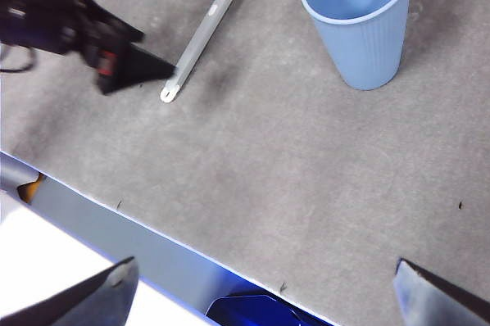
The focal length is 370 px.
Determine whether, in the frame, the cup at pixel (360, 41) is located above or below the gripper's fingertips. above
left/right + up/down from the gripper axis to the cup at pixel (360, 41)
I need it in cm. right by 7.0 cm, up by 8.0 cm
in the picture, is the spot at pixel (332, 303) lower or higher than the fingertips lower
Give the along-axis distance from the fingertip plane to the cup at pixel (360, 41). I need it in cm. 18.9 cm
